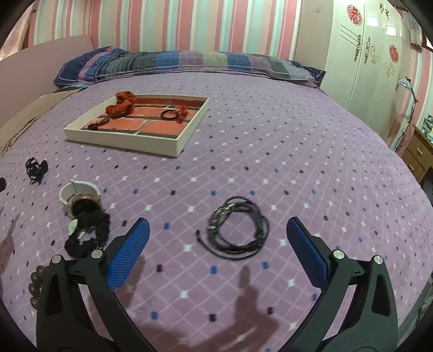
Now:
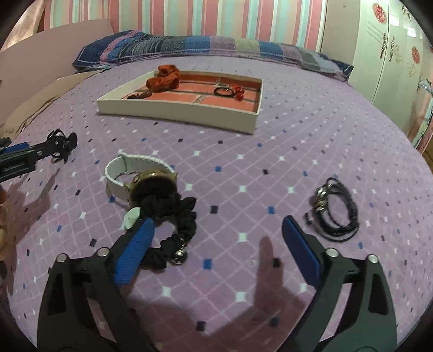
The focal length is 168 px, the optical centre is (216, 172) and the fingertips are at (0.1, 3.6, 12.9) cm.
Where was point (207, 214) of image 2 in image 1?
[119, 226]
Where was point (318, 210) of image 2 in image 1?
[209, 228]
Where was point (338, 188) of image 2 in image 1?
[246, 206]
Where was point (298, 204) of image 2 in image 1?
[194, 221]
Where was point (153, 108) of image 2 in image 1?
[102, 138]
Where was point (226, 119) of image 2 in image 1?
[153, 146]
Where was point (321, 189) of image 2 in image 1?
[220, 208]
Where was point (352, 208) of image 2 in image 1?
[259, 227]
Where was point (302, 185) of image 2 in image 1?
[205, 204]
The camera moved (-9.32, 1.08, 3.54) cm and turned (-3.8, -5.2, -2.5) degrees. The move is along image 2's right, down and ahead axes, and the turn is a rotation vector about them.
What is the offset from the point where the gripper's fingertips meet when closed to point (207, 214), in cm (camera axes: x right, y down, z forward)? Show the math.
Match in image 1: (119, 226)
Lens distortion: too large to triangulate
Estimated depth ≈ 14.4 cm
Right of the camera = (x - centre x) * depth / focal length = (207 - 216) * 14.4 / 168 = -0.8 cm
Down from the camera = (y - centre y) * depth / focal length = (214 - 172) * 14.4 / 168 = 3.6 cm
From the fingertips = (right, down, depth) - fingertips = (-0.8, 3.6, 14.4) - (0.1, 3.6, 12.9) = (-0.9, 0.0, 1.5) cm
If I closed now, would that point be between the fingertips? maybe
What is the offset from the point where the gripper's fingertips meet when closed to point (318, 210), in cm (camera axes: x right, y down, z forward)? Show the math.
Match in image 1: (209, 228)
Lens distortion: too large to triangulate
Estimated depth ≈ 13.9 cm
Right of the camera ≈ 10.0 cm
Down from the camera ≈ 3.8 cm
From the fingertips = (right, down, depth) - fingertips = (10.0, 3.8, 13.9) - (0.1, 3.6, 12.9) = (9.9, 0.2, 1.0) cm
If I closed now, would that point be between the fingertips? no
